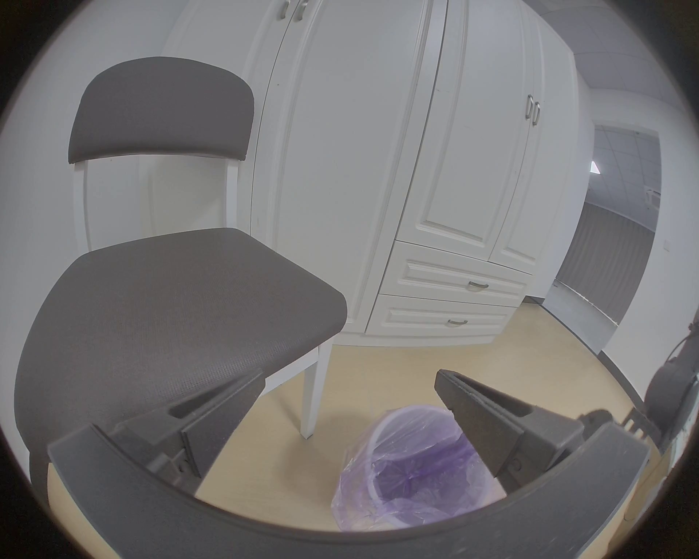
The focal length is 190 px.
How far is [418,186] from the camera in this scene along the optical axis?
1.509ft

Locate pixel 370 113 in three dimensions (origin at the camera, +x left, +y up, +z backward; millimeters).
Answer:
(-52, 398, -360)

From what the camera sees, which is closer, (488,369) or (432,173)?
(432,173)

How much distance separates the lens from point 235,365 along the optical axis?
113 millimetres

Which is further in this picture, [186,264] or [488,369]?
[488,369]

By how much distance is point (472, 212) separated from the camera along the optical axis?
0.511 metres

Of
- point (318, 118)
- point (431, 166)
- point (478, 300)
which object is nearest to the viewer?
point (318, 118)

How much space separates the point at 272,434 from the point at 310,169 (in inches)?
26.59

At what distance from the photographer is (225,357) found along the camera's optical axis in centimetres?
11.3

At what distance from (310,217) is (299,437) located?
1.892 feet

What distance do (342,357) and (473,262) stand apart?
1.925ft

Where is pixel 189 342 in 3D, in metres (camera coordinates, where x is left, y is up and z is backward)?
(0.121, -0.047, -0.112)

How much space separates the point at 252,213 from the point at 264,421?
55.6 centimetres

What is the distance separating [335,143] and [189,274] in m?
0.410

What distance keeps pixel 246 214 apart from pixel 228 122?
226mm

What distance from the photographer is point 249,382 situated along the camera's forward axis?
78 millimetres

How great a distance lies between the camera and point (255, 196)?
0.424m

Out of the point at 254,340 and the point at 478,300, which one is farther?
the point at 478,300

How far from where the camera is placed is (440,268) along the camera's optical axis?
589 mm

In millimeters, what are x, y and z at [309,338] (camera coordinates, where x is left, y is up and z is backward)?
(35, -52, -162)

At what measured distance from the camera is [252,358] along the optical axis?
0.405 feet

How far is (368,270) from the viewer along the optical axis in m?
0.565

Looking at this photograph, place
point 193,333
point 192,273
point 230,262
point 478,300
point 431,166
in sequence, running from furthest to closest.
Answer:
point 478,300 → point 431,166 → point 230,262 → point 192,273 → point 193,333
